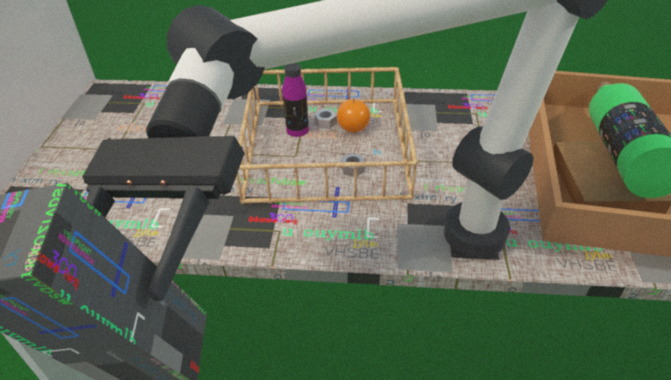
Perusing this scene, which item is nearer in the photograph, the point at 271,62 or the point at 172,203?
the point at 271,62

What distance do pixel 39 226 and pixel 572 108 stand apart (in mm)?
1025

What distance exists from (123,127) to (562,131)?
86.9 centimetres

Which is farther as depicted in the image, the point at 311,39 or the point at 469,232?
the point at 469,232

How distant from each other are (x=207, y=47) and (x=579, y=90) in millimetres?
825

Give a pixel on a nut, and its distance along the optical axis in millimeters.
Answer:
(325, 119), 1021 millimeters

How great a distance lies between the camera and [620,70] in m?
2.713

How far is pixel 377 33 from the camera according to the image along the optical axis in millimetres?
544

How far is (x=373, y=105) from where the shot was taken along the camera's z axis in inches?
42.89

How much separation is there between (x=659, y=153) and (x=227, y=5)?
10.250 ft

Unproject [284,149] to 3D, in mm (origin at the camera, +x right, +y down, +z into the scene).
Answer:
(-97, -77, 986)

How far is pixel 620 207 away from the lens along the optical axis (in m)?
0.825

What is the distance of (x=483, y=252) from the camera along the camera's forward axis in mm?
769

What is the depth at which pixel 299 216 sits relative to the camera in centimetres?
85.3

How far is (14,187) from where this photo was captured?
36.17 inches

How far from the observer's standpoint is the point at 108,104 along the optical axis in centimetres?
111.2

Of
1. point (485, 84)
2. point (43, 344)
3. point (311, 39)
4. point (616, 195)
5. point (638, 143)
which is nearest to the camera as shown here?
point (43, 344)

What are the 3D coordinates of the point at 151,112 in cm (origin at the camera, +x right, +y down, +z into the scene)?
(-38.6, -16.3, 108.7)
